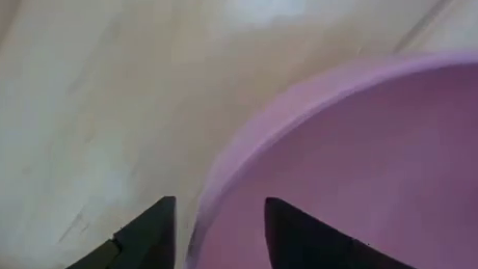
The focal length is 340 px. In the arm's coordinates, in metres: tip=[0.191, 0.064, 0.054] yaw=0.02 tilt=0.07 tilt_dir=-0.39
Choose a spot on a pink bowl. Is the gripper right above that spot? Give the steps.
Pink bowl: at (382, 145)
Spot straight below the gripper: (204, 145)
Offset right in the image ≈ 0.072 m
Offset up in the image ≈ 0.010 m
Image right, in the arm's axes = (cos(yaw), sin(yaw)) = (cos(0.02), sin(0.02)) = (1.000, 0.020)
Image up, in the arm's axes = (-sin(yaw), cos(yaw)) = (-0.020, 1.000)
Move = offset right × image right + offset up × image up = 0.072 × (1.000, 0.020) + 0.010 × (-0.020, 1.000) = (0.072, 0.011) m
Goal = tip + move = (0.191, 0.064) + (0.072, 0.011) = (0.263, 0.075) m
Distance to move = √(0.072² + 0.011²) = 0.073 m
Lined up (within 0.02 m)? 0.073 ≥ 0.02, so no
